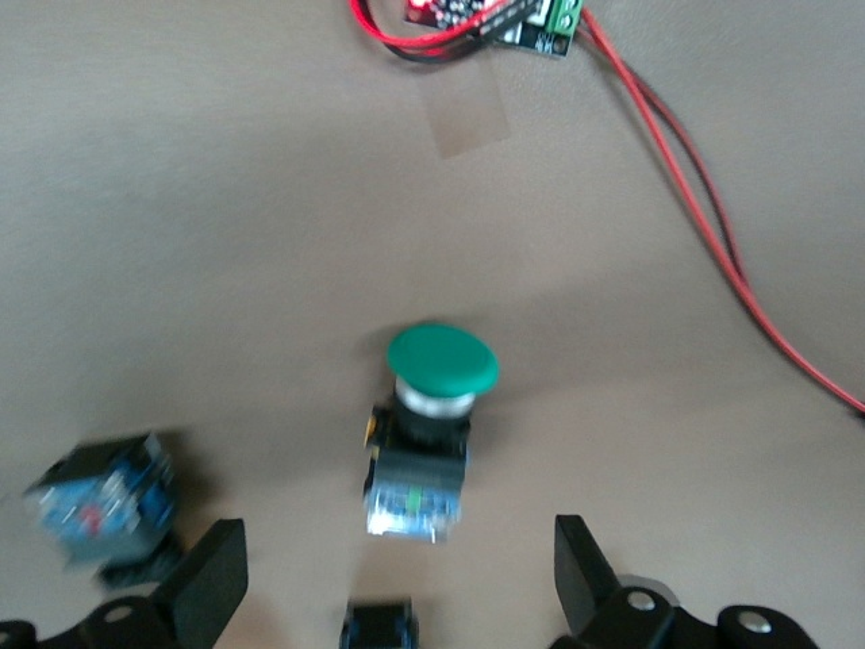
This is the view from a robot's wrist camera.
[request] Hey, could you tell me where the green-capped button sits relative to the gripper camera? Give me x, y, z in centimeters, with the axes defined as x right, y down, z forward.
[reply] (0.1, 1.0, 18.1)
